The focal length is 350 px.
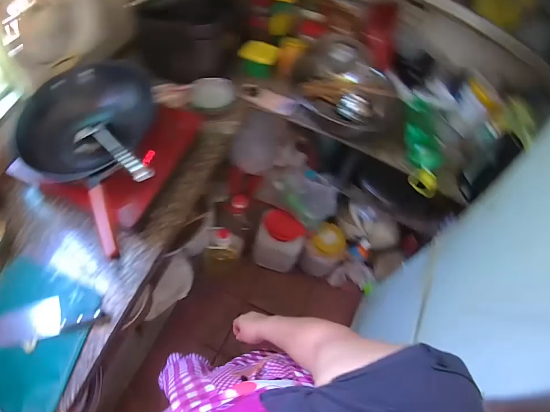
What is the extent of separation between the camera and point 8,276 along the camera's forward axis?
2.102 feet

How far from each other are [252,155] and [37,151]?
77.8 centimetres

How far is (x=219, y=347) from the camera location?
1402 millimetres

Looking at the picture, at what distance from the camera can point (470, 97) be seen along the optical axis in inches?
37.37

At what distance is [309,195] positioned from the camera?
1.261 meters

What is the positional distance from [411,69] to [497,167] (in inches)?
20.38

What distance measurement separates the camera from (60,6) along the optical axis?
2.469ft

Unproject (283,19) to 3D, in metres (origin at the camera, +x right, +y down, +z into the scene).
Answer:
(0.059, -0.610, 1.026)

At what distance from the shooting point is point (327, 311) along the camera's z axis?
1445mm

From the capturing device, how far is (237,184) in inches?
54.55

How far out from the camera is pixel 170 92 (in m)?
0.909

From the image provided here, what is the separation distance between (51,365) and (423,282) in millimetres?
956

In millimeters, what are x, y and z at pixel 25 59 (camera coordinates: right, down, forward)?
(-675, -454, 745)

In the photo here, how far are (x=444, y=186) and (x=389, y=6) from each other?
59.0 cm

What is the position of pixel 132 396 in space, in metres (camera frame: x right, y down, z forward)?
(-0.526, 0.743, 1.119)

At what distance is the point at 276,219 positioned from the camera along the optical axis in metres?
1.321

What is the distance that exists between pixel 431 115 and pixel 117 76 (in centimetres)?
92.3
